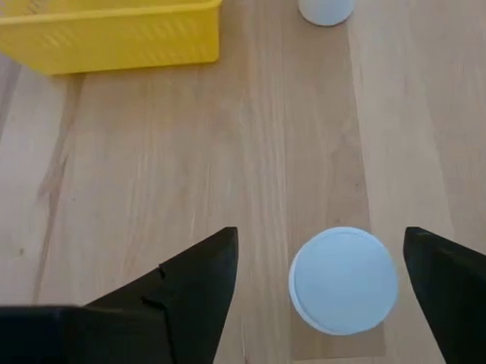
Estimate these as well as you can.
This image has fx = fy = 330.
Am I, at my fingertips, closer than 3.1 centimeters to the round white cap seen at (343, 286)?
yes
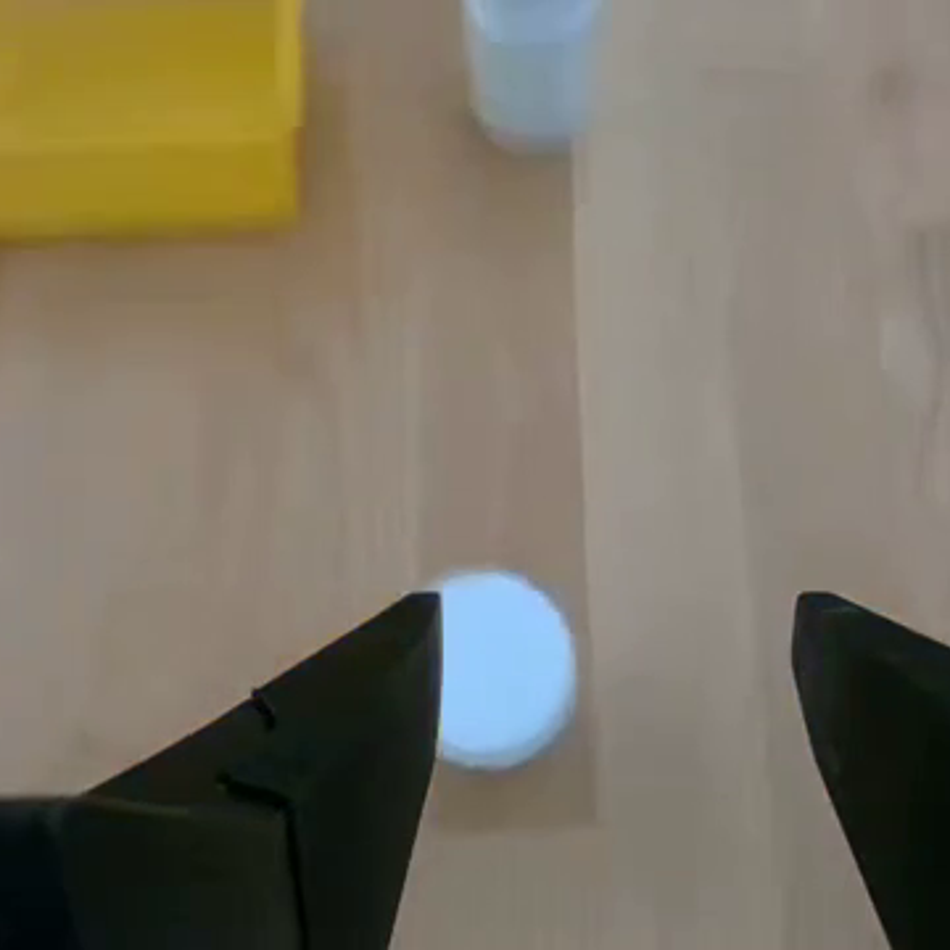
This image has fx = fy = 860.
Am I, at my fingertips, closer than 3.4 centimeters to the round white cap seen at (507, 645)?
no
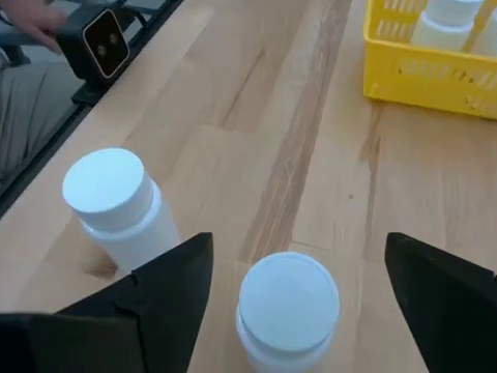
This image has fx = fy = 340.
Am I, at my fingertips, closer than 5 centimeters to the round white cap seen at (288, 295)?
yes
